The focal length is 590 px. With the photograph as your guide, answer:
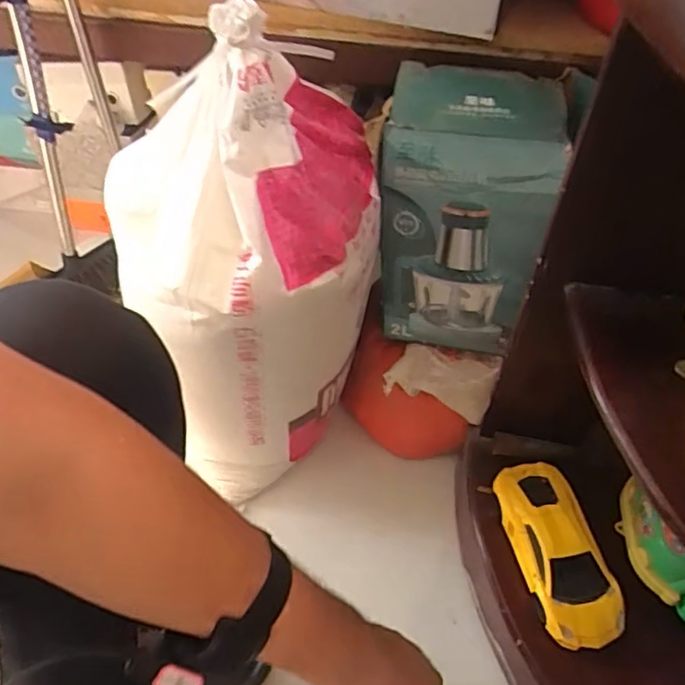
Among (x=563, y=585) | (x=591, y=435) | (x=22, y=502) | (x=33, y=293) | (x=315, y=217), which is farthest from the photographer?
(x=591, y=435)

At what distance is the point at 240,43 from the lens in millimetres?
500

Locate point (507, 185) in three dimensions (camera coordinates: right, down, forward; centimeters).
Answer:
(16.4, -15.6, 59.0)

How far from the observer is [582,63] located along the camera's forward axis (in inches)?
26.65

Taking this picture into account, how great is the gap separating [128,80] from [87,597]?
819mm

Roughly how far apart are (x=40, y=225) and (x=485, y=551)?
3.417ft

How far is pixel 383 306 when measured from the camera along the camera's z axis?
0.746 metres

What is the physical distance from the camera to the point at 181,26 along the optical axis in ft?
2.431

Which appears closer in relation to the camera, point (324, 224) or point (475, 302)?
point (324, 224)

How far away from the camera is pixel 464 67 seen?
0.705m

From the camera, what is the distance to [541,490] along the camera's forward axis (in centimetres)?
65.4

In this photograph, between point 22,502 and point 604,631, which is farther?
point 604,631

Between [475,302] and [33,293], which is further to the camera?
[475,302]

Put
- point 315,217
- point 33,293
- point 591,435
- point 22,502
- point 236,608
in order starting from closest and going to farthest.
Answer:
point 22,502
point 236,608
point 33,293
point 315,217
point 591,435

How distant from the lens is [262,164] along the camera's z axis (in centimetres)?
52.7

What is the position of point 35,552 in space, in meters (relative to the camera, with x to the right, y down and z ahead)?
(-0.146, 0.100, 0.282)

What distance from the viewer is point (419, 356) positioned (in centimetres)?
73.0

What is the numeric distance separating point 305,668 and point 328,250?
33.7cm

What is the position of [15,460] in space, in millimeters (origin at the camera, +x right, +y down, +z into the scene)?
(-141, 51, 255)

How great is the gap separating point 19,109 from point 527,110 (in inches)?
34.71

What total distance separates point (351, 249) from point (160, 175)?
192 mm

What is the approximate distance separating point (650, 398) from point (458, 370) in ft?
0.811

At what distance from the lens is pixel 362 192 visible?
59.4cm
